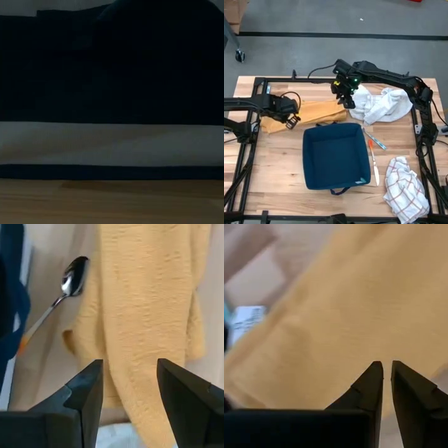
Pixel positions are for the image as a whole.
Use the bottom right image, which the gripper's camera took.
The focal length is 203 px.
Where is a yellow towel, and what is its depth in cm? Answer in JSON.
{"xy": [373, 304], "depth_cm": 20.5}
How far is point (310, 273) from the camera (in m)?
0.217
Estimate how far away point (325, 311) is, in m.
0.213
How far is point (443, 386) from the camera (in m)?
0.200
